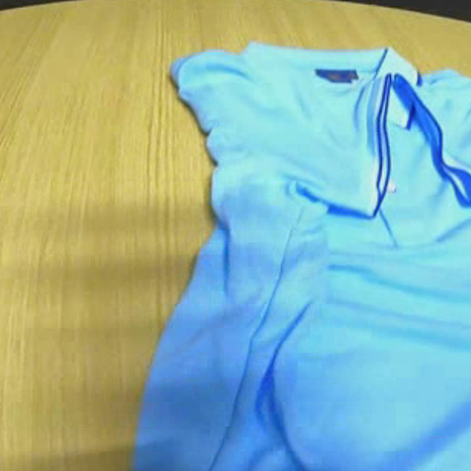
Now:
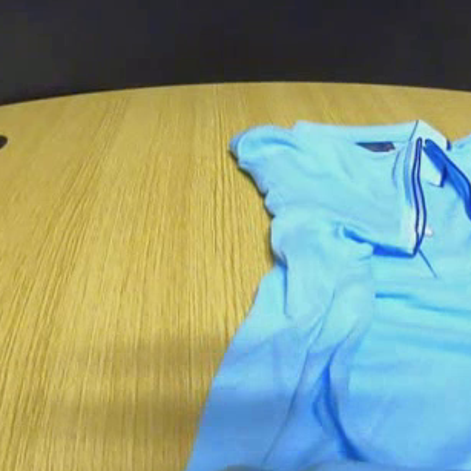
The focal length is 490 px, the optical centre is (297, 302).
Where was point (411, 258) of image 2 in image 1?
[370, 220]
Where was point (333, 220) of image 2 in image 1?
[285, 172]
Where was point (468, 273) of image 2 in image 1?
[431, 241]
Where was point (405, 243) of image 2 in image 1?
[364, 203]
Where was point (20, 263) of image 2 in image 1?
out of view
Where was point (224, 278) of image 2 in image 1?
[157, 239]
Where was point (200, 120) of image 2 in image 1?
[138, 39]
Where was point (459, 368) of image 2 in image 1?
[414, 361]
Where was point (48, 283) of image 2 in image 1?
out of view
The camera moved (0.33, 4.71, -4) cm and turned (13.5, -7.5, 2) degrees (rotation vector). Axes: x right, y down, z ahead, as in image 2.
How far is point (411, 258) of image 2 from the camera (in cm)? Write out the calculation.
In image 1: (370, 220)
Lens distortion: too large to triangulate
Depth ≈ 34.1 cm
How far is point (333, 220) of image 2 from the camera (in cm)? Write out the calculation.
In image 1: (285, 172)
Lens distortion: too large to triangulate
Depth ≈ 34.6 cm
